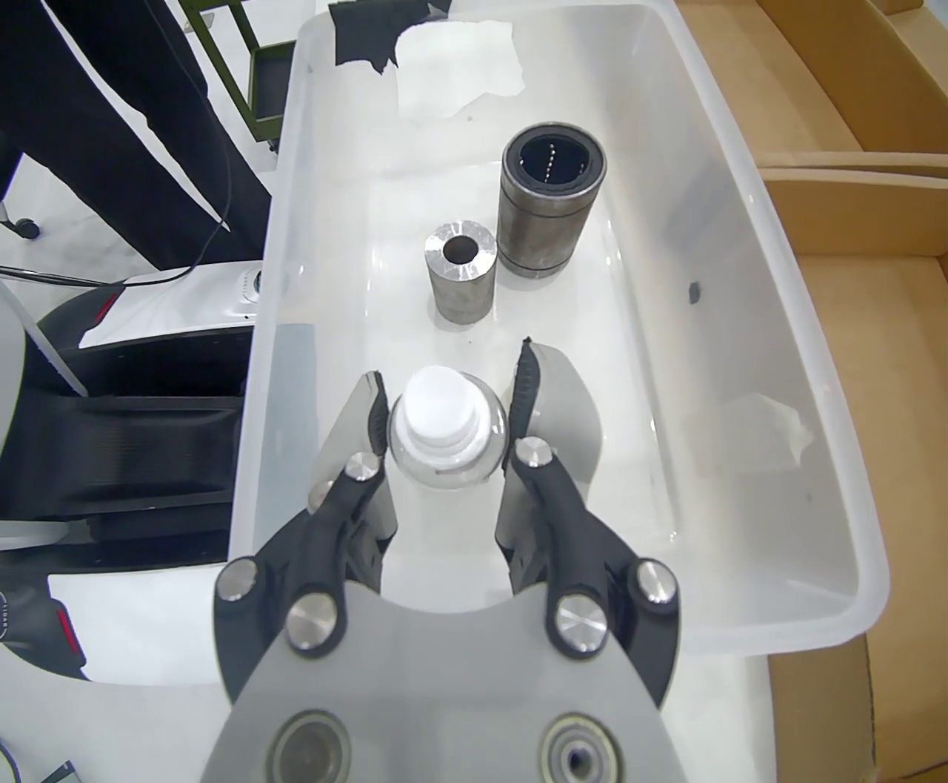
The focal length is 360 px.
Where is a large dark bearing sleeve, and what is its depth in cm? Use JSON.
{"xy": [550, 201], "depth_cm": 16.6}
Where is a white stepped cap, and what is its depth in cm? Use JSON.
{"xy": [444, 424], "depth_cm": 9.3}
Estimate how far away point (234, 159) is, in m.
0.71
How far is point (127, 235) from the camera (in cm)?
65.2
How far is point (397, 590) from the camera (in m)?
0.19
